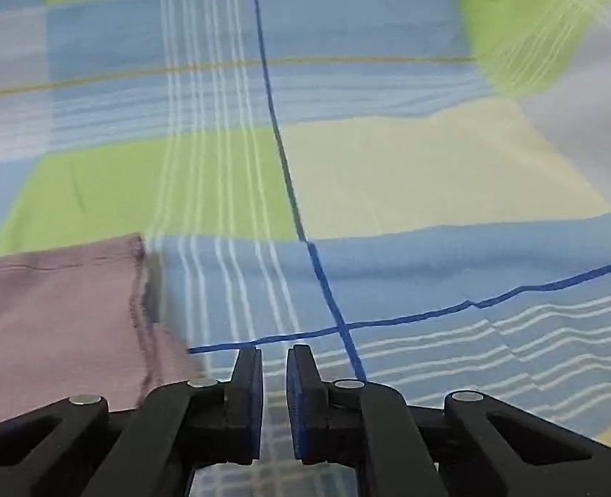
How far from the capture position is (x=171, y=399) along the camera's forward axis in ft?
0.294

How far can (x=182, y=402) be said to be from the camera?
89 millimetres

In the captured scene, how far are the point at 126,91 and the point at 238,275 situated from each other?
0.247 metres

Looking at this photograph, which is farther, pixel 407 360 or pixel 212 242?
pixel 212 242

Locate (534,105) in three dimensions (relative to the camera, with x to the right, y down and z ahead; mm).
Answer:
(164, -100, 349)

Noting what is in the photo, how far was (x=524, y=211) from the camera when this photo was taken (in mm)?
271

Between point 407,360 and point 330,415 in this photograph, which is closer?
point 330,415

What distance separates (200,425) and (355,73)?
0.378m

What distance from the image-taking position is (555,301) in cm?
20.6

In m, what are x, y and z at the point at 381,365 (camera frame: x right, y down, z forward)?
(0.028, 0.043, 0.193)

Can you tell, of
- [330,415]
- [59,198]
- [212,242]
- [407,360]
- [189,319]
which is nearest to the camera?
[330,415]

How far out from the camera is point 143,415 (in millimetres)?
82

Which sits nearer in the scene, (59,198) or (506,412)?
(506,412)

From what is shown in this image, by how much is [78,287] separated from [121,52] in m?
0.261

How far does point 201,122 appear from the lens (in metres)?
0.396

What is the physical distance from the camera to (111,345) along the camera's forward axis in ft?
0.641

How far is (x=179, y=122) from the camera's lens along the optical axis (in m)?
0.398

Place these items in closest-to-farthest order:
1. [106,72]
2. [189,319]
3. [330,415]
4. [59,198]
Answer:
1. [330,415]
2. [189,319]
3. [59,198]
4. [106,72]

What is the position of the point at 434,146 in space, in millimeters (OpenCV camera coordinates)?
(85, -66, 340)

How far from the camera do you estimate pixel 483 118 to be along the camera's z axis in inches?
14.28

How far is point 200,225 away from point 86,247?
0.067m

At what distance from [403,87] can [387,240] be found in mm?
206

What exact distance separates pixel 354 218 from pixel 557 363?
0.134 m
